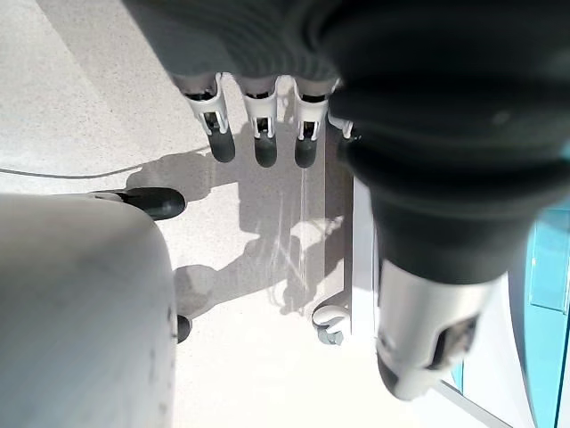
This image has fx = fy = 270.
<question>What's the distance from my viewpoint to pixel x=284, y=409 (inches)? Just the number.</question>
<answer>31.1</answer>
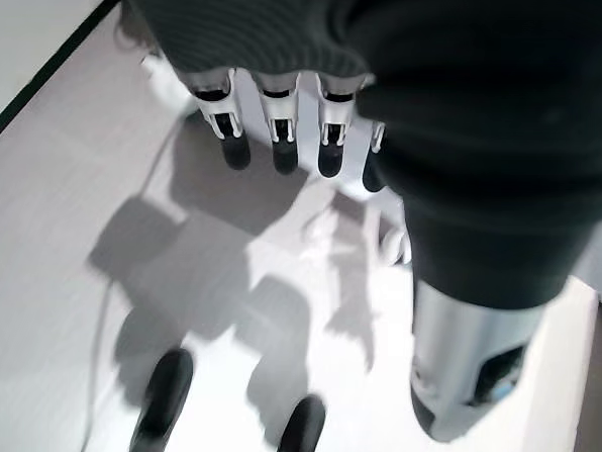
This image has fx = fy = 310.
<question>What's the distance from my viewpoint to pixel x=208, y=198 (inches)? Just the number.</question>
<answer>25.7</answer>
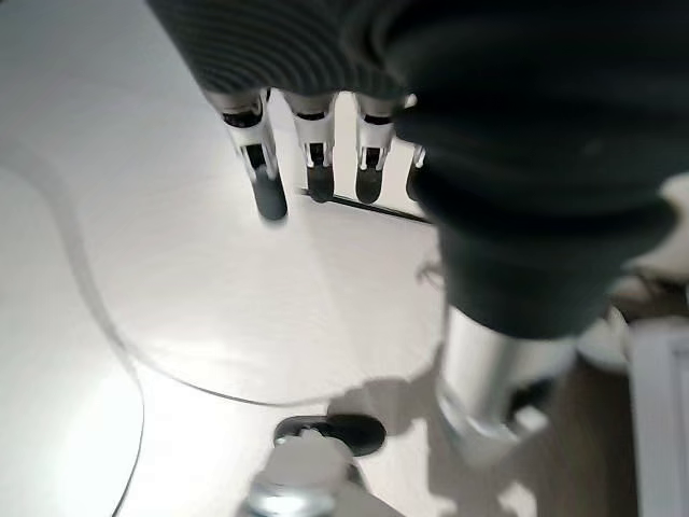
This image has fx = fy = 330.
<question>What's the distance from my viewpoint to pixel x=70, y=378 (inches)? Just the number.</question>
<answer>22.5</answer>
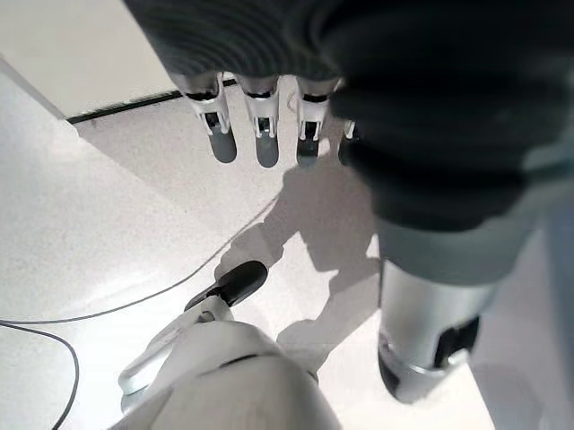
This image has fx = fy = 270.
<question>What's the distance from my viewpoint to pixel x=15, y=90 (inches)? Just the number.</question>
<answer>23.7</answer>
